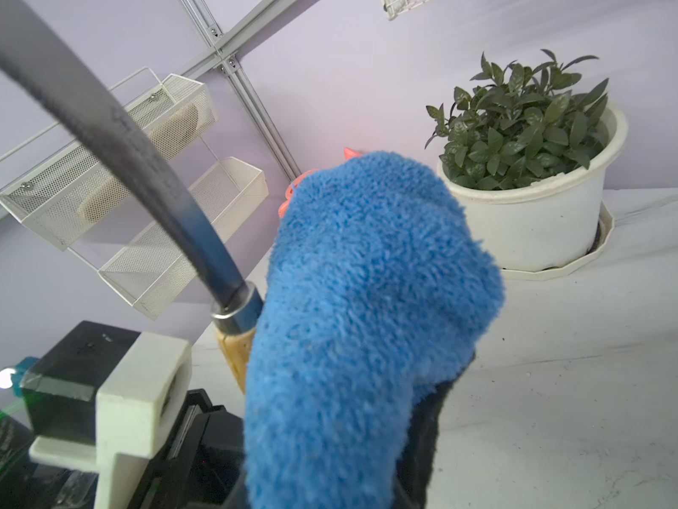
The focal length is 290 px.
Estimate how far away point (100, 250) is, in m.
0.535
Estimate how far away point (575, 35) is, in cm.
32.4
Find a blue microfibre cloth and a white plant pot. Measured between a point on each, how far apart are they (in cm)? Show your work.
Blue microfibre cloth: pixel (384, 286), depth ~ 6.0 cm
White plant pot: pixel (535, 224), depth ~ 29.8 cm
Offset in the image plane ~ 21.9 cm
Depth offset = 29.8 - 6.0 = 23.8 cm
Total distance = sqrt(offset in the image plane**2 + depth offset**2) = sqrt(21.9**2 + 23.8**2) = 32.3 cm
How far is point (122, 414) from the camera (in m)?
0.095
